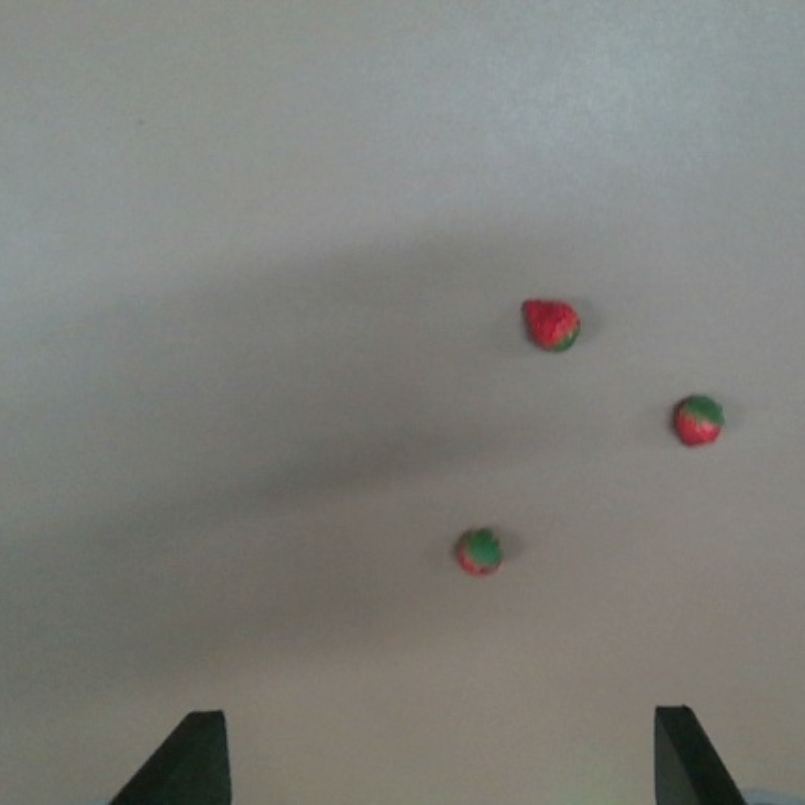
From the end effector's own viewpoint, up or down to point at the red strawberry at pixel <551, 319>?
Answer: up
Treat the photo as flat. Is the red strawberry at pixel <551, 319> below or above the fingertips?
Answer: above
